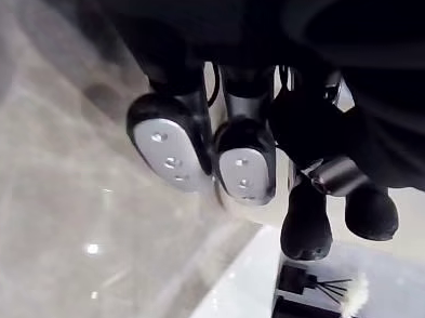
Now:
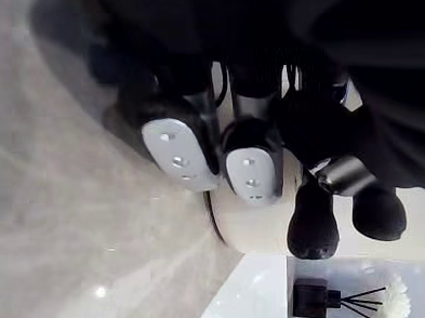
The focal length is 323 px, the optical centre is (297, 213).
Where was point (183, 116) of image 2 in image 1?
moved
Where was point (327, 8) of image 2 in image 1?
on the gripper
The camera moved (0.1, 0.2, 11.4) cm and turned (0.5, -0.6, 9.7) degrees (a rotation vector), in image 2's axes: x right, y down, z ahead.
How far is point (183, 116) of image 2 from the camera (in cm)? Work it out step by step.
Match in image 1: it moved, so can't triangulate
Estimated depth: about 8.2 cm
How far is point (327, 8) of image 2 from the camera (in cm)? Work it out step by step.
Match in image 1: it moves with the camera, so can't triangulate
Estimated depth: about 5.0 cm
